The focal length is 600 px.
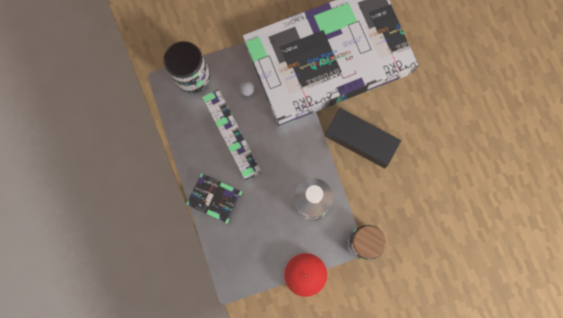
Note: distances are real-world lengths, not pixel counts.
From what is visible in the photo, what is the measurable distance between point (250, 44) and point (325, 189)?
1.127 feet

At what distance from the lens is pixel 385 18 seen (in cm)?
121.7

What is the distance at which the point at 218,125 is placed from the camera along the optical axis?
1.198 metres

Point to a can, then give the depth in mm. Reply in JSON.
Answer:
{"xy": [186, 66], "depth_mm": 1152}

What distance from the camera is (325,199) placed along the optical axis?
1.073 meters

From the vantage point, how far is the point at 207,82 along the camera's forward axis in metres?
1.249

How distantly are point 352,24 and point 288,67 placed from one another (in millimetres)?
158

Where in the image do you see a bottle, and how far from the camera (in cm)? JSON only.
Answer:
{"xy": [313, 199], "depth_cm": 104.0}

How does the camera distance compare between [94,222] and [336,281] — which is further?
[94,222]

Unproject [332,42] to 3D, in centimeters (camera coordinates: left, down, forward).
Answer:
(-10.1, -23.3, 121.1)

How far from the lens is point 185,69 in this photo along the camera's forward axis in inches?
45.33

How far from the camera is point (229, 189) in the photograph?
1.195m

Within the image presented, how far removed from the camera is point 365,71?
1200 mm

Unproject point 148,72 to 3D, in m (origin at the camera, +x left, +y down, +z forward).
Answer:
(0.275, -0.180, 1.269)

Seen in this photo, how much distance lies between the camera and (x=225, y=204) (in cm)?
119.0

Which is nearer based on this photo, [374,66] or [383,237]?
[383,237]

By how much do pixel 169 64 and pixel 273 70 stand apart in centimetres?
20.1

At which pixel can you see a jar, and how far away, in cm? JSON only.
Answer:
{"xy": [367, 242], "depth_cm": 109.9}

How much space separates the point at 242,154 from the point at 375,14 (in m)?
0.389

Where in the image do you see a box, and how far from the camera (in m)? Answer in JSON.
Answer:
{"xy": [330, 54], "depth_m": 1.207}
